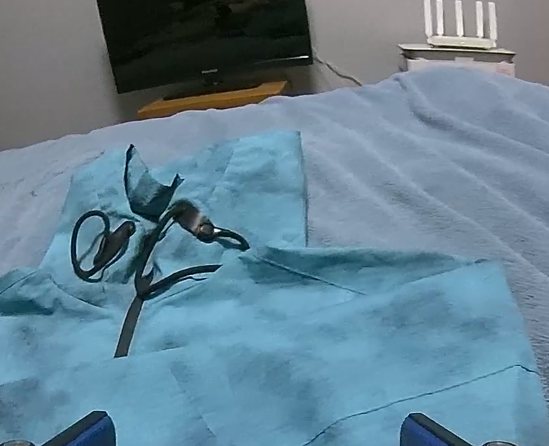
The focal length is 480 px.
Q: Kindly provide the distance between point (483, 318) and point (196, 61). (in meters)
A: Roughly 2.070m.
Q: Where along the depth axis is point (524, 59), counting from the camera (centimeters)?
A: That's 199.2cm.
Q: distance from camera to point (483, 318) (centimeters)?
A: That's 32.5cm.
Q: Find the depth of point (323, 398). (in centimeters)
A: 29.5cm from the camera.
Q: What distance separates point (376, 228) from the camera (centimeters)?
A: 50.1cm.
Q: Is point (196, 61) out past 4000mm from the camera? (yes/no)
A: No.
